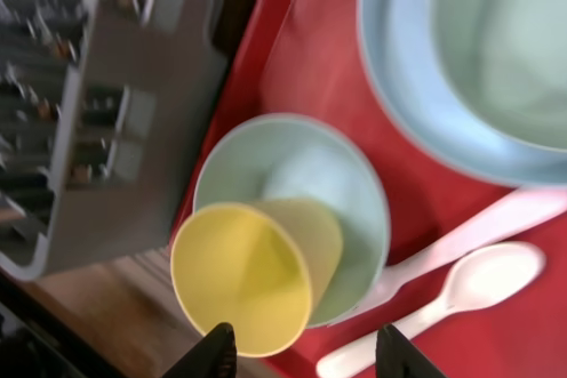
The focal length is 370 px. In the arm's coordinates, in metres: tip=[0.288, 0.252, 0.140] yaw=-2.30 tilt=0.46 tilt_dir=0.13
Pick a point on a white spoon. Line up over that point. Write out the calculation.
White spoon: at (493, 273)
Where the gripper would land: (377, 247)
Gap right in the picture ≈ 0.059 m
Gap up in the picture ≈ -0.016 m
Picture right, in the arm's axes = (cos(yaw), sin(yaw)) = (cos(-2.30), sin(-2.30)) = (-0.666, -0.746)
Picture up, in the arm's axes = (-sin(yaw), cos(yaw)) = (0.746, -0.666)
Move = gap right × picture right + gap up × picture up = 0.059 × (-0.666, -0.746) + (-0.016) × (0.746, -0.666) = (-0.051, -0.033) m
Goal = tip + move = (0.288, 0.252) + (-0.051, -0.033) = (0.237, 0.219) m
Distance to move = √((-0.051)² + (-0.033)²) = 0.061 m
Lined up before the move (within 0.02 m)? 0.061 ≥ 0.02, so no
